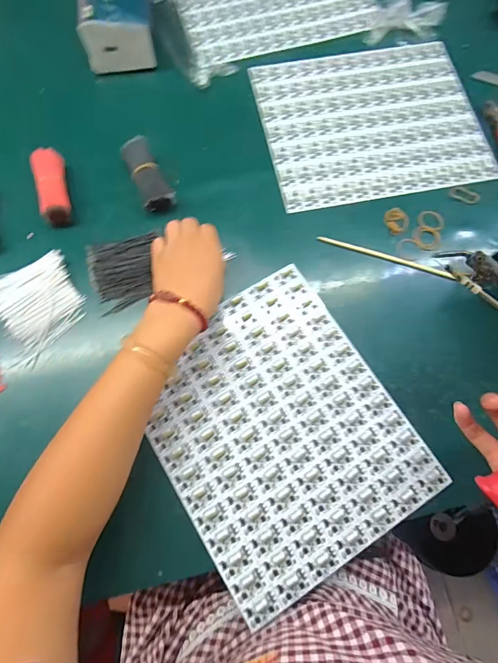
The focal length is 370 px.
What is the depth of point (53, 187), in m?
0.441
